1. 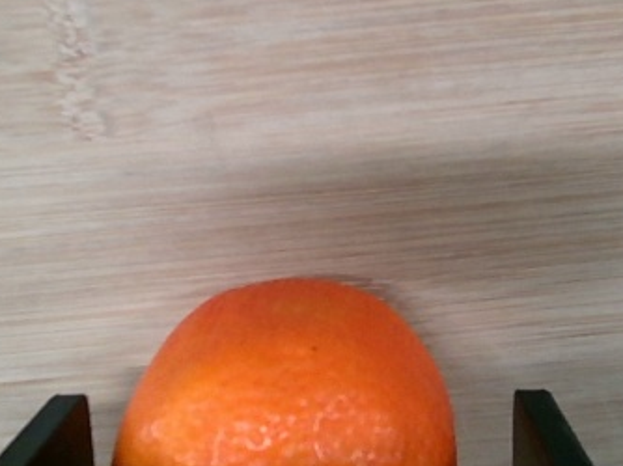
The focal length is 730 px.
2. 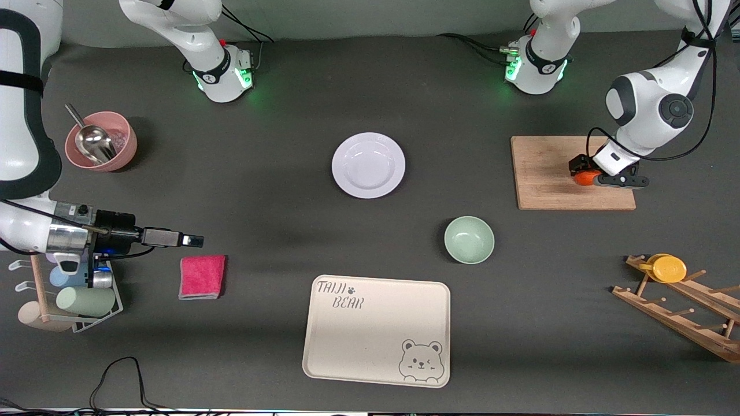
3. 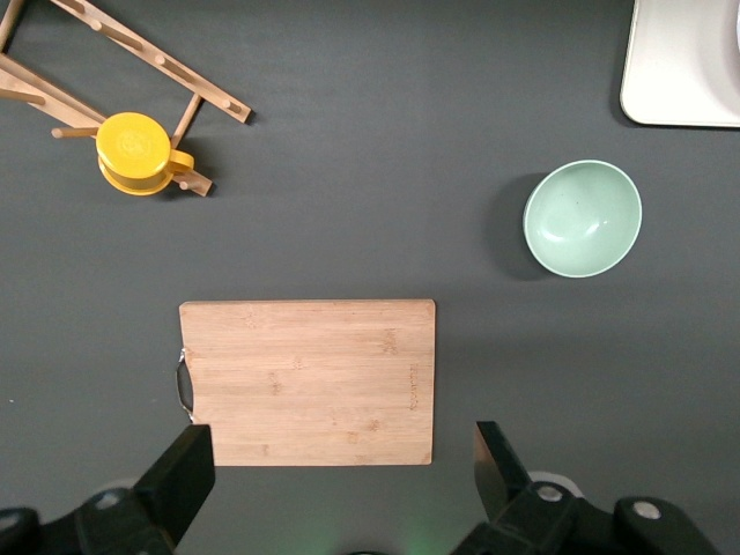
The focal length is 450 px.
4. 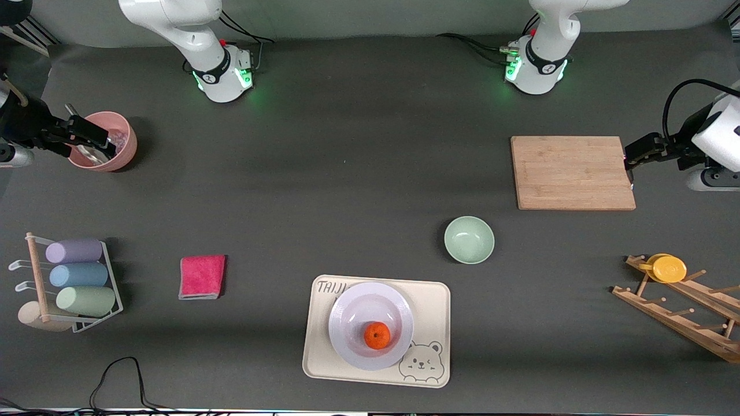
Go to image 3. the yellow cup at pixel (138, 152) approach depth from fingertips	12 inches
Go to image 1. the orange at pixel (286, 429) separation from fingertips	2 inches
